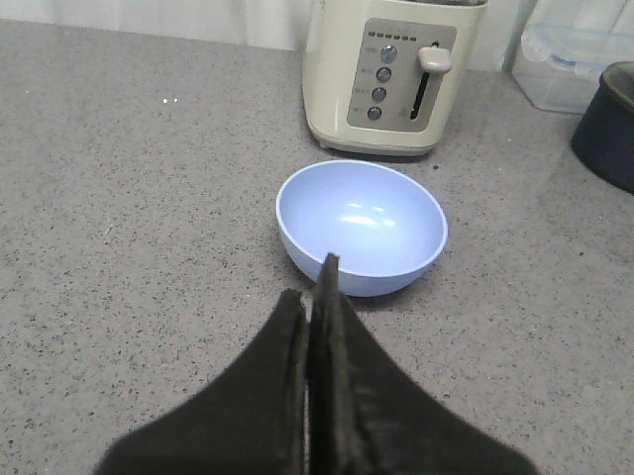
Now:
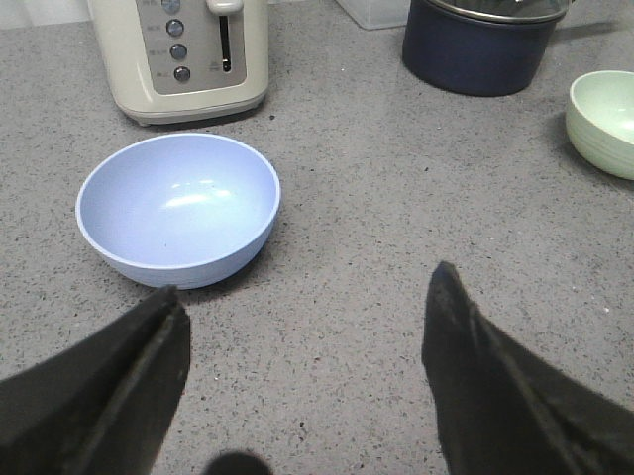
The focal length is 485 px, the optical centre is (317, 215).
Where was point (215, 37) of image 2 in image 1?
[414, 88]
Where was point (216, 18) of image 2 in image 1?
[421, 73]
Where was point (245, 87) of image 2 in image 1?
[422, 136]
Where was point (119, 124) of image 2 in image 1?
[304, 141]
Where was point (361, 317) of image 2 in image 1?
[494, 371]
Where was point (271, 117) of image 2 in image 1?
[435, 167]
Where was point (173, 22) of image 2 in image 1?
[384, 69]
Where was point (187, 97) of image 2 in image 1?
[371, 133]
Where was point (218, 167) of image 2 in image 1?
[388, 199]
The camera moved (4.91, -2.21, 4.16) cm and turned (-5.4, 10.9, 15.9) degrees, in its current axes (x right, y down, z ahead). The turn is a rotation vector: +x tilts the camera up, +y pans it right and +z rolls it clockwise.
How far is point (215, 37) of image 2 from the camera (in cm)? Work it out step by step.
Match in image 1: (414, 88)
Lens distortion: small
With the camera's turn undone = (414, 88) rotated by (5.4, -10.9, -15.9) degrees = (278, 31)
Disparity in x = 278 - 215 = 63 px
Pixels from centre = 278 - 317 = -39 px
Depth = (focal length · move right - pixels from centre · move ahead) / disparity = (485 · 4.91 - (-39) · 4.16) / 63 = (2381.35 - (-162.24)) / 63 = 2543.59 / 63 = 40.4 cm
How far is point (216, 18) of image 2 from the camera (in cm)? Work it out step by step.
Match in image 1: (421, 73)
Lens distortion: small
With the camera's turn undone = (421, 73) rotated by (5.4, -10.9, -15.9) degrees = (280, 14)
Disparity in x = 280 - 216 = 64 px
Pixels from centre = 280 - 317 = -37 px
Depth = (focal length · move right - pixels from centre · move ahead) / disparity = (485 · 4.91 - (-37) · 4.16) / 64 = (2381.35 - (-153.92)) / 64 = 2535.27 / 64 = 39.6 cm
